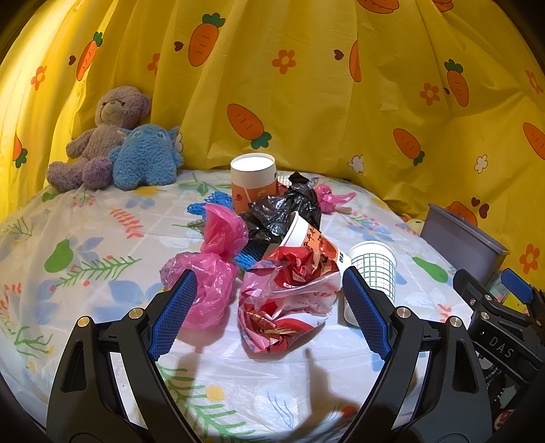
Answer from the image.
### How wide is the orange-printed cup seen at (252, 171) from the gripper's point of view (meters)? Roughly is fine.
Just about 0.05 meters.

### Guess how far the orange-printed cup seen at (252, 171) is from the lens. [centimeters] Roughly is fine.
I'd say 22 centimeters.

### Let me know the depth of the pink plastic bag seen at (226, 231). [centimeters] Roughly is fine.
About 17 centimeters from the camera.

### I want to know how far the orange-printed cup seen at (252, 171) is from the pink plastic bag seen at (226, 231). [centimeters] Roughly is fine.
I'd say 8 centimeters.

